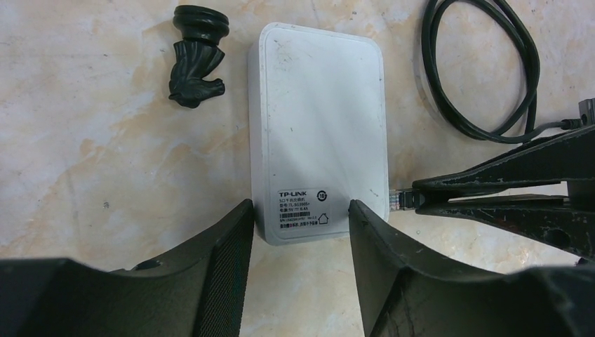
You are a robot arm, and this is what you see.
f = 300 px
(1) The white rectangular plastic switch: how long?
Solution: Roughly 10.1 cm
